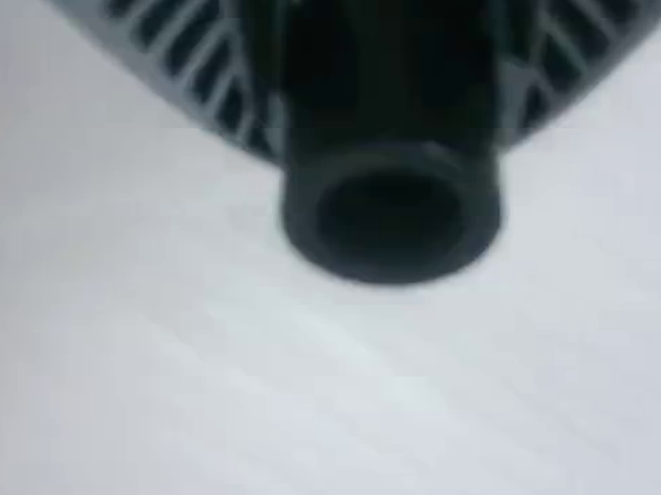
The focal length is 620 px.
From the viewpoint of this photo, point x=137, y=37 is 6.4 centimetres away.
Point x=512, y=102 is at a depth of 7.3 centimetres.
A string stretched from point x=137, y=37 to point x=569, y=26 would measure 4.3 centimetres.
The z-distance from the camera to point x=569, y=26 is 6.2 centimetres.
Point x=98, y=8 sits 6.1 centimetres from the camera.
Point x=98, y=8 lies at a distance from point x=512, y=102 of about 4.5 centimetres.
